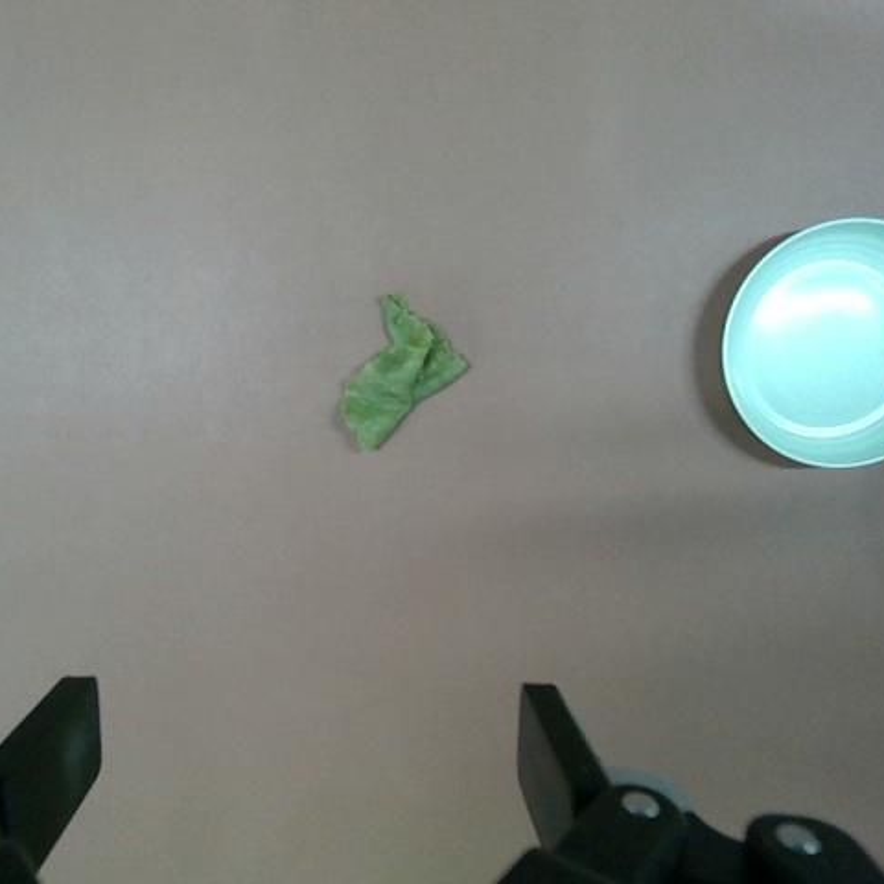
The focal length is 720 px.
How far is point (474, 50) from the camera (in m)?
0.576
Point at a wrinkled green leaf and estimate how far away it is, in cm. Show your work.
Location: (420, 363)
Edges: (342, 406), (433, 327)
Span in pixels = √((433 - 342)² + (406 - 327)²) = 121 px
Real span ≈ 9.9 cm
Distance = focal length · real span / span in pixels = 720 · 9.9 / 121 = 58.9 cm
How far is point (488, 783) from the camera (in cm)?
65.0
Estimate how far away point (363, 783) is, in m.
0.653
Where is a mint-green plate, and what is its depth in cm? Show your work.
Location: (831, 339)
Edges: (830, 221), (830, 466)
Span in pixels = 466 - 221 = 245 px
Real span ≈ 19.7 cm
Distance = focal length · real span / span in pixels = 720 · 19.7 / 245 = 57.9 cm
